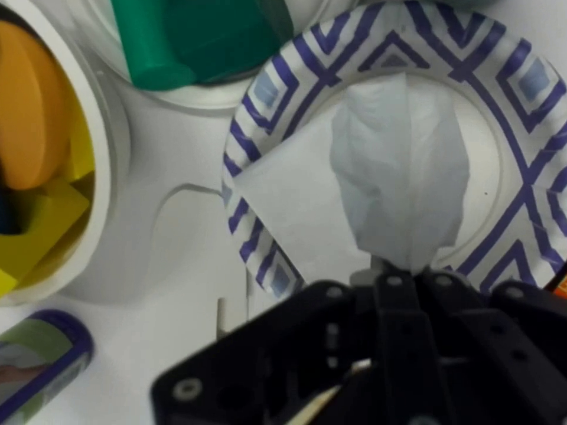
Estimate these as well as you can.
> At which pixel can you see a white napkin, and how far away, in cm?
(404,177), 14.0 cm
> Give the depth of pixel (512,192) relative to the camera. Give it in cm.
Roughly 18.4 cm
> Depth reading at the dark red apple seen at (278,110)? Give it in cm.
No dark red apple in view, so I can't say.
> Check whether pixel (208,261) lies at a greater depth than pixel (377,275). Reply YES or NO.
YES
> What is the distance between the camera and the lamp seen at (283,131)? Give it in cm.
I can't find the lamp in this picture.
